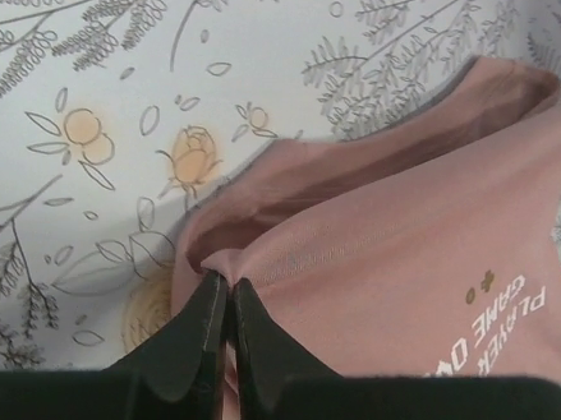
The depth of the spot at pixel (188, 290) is 16 centimeters.
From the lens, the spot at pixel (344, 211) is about 18 centimeters away.
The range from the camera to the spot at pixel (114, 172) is 15 centimeters.
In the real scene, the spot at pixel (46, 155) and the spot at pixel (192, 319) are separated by 7 centimeters, point to point.
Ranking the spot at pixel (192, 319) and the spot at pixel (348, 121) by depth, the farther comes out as the spot at pixel (348, 121).
